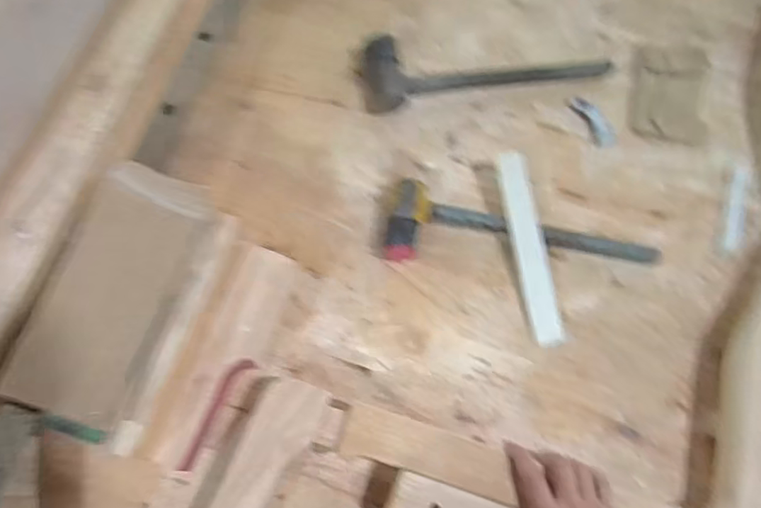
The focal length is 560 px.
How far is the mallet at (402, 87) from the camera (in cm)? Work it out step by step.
Edge pixels: (365, 101), (611, 62)
Physical span ~ 32.1 cm
Apparent span = sqrt((611 - 365)**2 + (101 - 62)**2) = 249 px
Distance = focal length * physical span / apparent span = 560 * 32.1 / 249 = 72.2 cm
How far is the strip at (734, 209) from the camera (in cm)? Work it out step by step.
Edge pixels: (739, 166), (732, 253)
Physical span ~ 11.4 cm
Apparent span = sqrt((739 - 732)**2 + (253 - 166)**2) = 87 px
Distance = focal length * physical span / apparent span = 560 * 11.4 / 87 = 73.4 cm
